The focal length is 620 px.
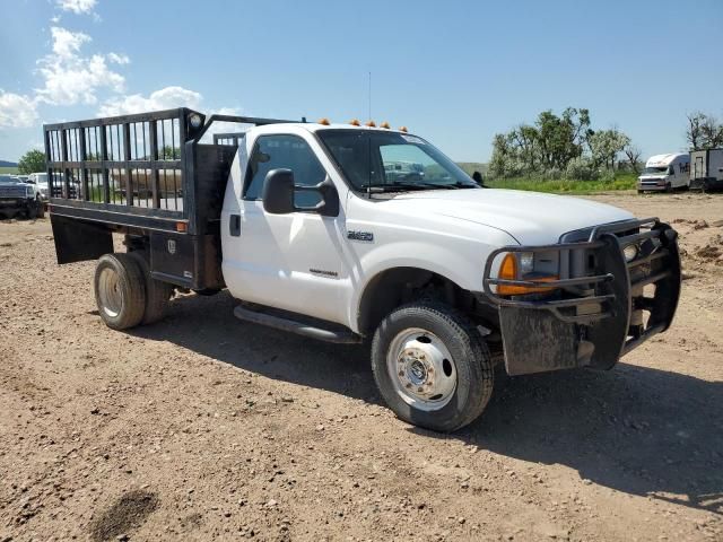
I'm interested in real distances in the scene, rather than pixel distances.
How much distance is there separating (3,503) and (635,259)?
3.98 meters

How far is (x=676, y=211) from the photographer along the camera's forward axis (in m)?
20.4

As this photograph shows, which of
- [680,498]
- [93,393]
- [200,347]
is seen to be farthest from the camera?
[200,347]

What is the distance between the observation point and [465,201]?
4125 mm

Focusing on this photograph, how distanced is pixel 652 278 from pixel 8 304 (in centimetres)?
760

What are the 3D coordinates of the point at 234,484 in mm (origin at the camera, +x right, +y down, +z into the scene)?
(-705, 1187, 3453)

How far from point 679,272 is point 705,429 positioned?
1.06 metres

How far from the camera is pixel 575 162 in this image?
58062 millimetres

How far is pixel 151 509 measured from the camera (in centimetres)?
322

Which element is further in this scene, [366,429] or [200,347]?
[200,347]

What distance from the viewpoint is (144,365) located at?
18.3 feet

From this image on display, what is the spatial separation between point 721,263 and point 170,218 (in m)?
8.45

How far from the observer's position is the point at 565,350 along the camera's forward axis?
11.8 ft

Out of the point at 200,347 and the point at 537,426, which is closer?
the point at 537,426

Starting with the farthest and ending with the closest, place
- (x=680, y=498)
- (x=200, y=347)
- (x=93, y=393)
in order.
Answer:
(x=200, y=347)
(x=93, y=393)
(x=680, y=498)

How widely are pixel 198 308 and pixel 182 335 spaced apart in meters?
1.11

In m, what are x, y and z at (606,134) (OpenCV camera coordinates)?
(23.95, -13.33, 60.97)

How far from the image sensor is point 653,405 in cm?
450

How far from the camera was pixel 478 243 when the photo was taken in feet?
12.0

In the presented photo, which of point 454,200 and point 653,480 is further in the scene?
point 454,200

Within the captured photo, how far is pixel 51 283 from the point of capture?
377 inches

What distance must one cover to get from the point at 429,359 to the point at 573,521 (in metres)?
1.29

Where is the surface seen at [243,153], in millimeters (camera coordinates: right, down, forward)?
(-1009, -1009, 5320)
